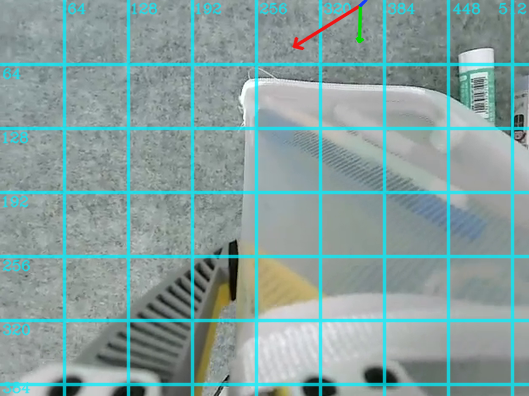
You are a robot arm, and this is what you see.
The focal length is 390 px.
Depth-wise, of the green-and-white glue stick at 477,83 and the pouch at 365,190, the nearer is the pouch.
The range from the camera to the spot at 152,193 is 26 cm.
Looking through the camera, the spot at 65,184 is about 25 cm away.
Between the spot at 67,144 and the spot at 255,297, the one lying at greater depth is the spot at 67,144.
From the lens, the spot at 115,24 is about 24 cm away.
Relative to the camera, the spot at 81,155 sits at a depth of 25 cm.
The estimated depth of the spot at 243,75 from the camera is 25 cm.
